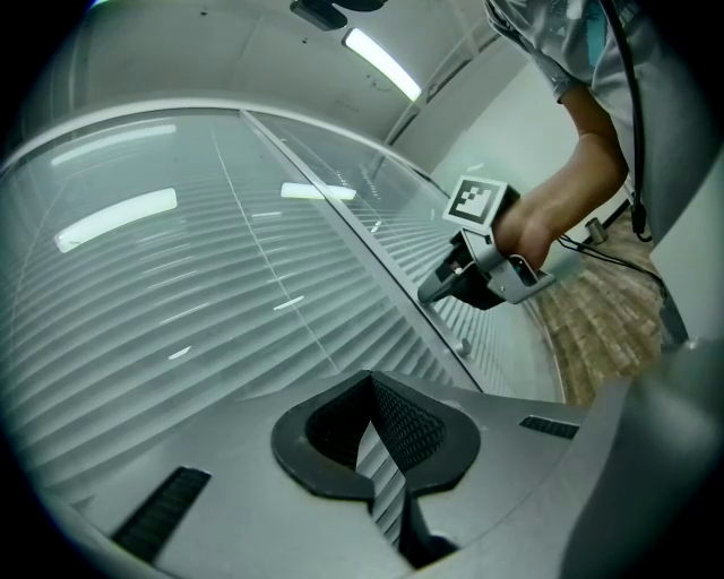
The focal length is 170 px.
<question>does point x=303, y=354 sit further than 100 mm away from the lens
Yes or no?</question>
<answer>Yes</answer>
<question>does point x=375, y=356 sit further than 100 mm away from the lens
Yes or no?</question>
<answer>Yes</answer>
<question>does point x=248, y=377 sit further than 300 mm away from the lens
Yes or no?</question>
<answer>No</answer>
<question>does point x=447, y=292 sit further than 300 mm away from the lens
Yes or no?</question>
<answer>No</answer>
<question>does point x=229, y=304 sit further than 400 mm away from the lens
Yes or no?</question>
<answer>No</answer>
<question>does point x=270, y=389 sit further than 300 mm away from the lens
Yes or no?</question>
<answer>No</answer>
